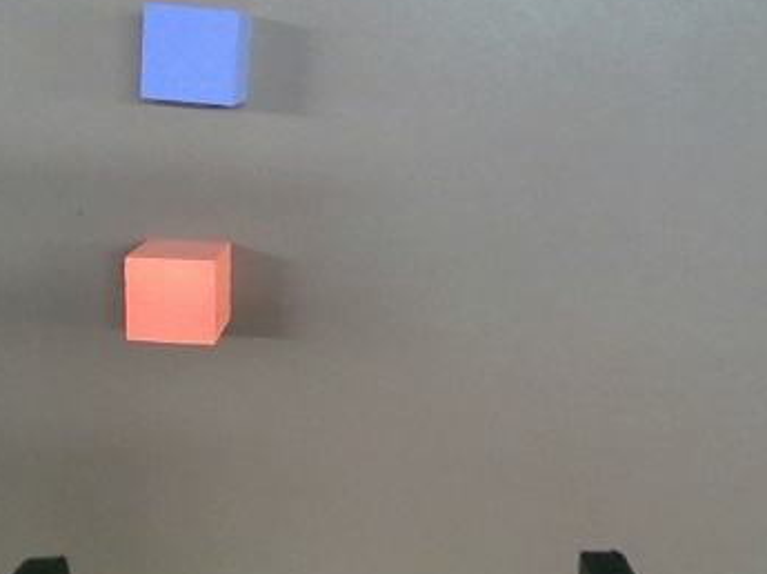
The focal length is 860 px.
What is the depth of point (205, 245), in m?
0.626
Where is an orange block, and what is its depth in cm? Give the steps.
Location: (178, 279)
Opposite edges: (177, 241), (177, 343)
Apparent size = 343 - 241 = 102 px
True size ≈ 7.2 cm
Distance from the camera = focal length × true size / apparent size = 860 × 7.2 / 102 = 60.7 cm
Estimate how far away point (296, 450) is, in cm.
68.2
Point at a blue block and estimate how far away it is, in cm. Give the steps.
Location: (192, 45)
Opposite edges: (143, 52), (247, 58)
Apparent size = √((247 - 143)² + (58 - 52)²) = 104 px
True size ≈ 6.6 cm
Distance from the camera = focal length × true size / apparent size = 860 × 6.6 / 104 = 54.6 cm
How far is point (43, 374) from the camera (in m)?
0.668
